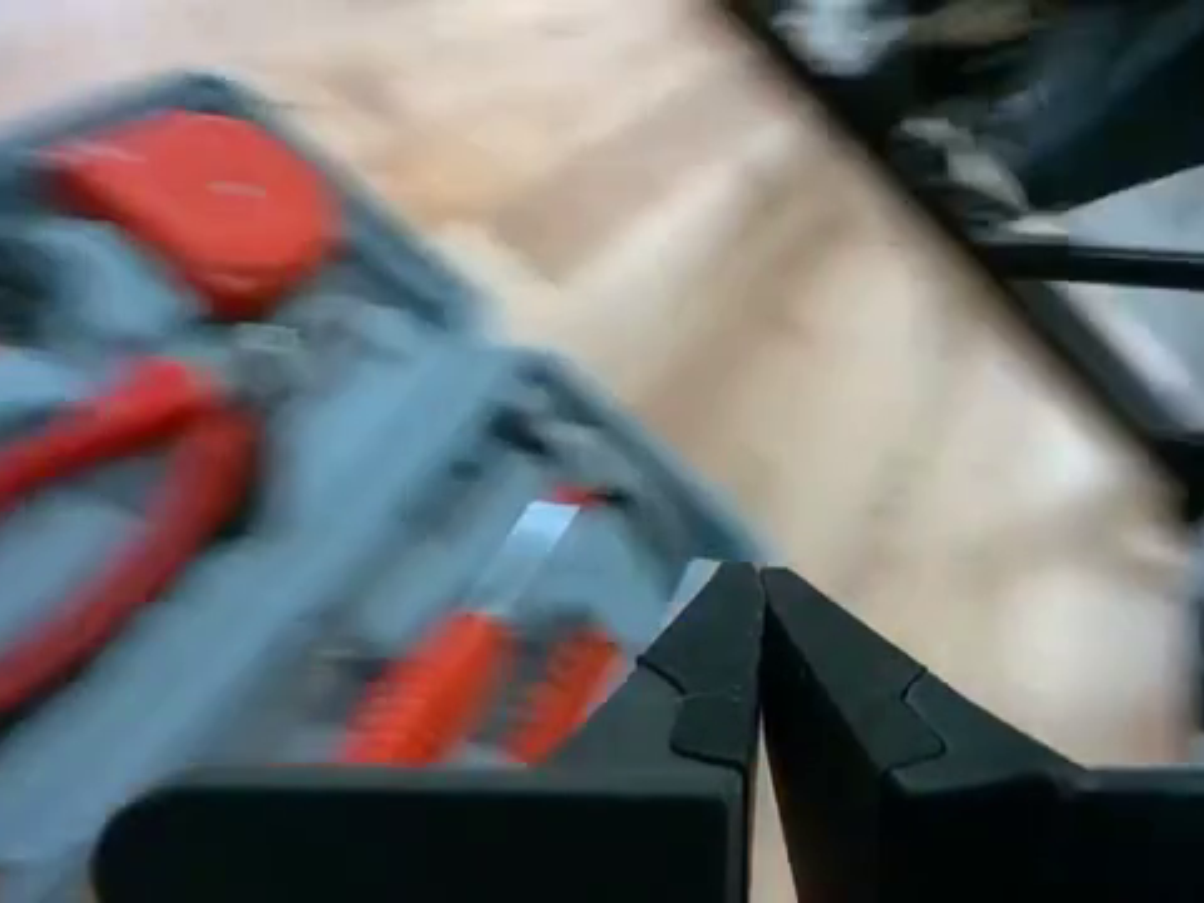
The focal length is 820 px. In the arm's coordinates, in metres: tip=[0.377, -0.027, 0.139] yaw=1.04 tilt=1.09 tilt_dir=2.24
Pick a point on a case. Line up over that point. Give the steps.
Case: pixel (342, 540)
Going straight down, the gripper lands at: (412, 794)
Error right in the picture: about -0.030 m
Error up in the picture: about 0.061 m
Picture right, in the arm's axes = (cos(yaw), sin(yaw)) = (cos(1.04), sin(1.04)) = (0.506, 0.862)
Picture up, in the arm's axes = (-sin(yaw), cos(yaw)) = (-0.862, 0.506)
Move = error right * picture right + error up * picture up = -0.030 * (0.506, 0.862) + 0.061 * (-0.862, 0.506) = (-0.068, 0.005) m
New position = tip + move = (0.377, -0.027) + (-0.068, 0.005) = (0.309, -0.022) m
Length of the move = sqrt((-0.068)^2 + 0.005^2) = 0.068 m
Lined up before moving (within 0.02 m)? 0.068 >= 0.02, so no
